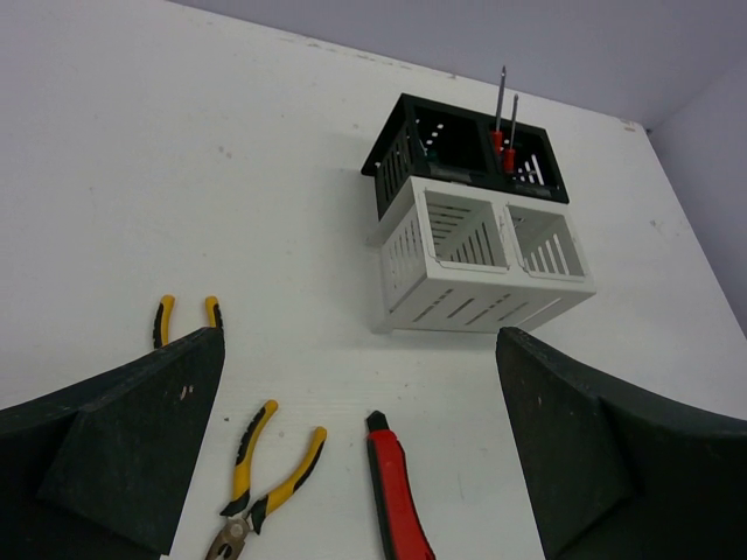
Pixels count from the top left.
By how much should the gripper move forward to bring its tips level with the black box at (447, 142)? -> 36.9 centimetres
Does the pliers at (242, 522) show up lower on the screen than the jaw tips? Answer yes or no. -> Yes
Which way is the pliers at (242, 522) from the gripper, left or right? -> Left
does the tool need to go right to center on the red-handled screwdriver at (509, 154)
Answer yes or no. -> Yes
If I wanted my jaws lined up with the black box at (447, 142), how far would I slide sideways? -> 8.6 centimetres to the right
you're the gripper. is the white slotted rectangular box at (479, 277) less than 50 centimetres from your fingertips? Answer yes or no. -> Yes
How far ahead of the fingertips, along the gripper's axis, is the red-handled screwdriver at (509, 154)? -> 34.4 centimetres
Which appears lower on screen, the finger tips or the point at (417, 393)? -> The point at (417, 393)
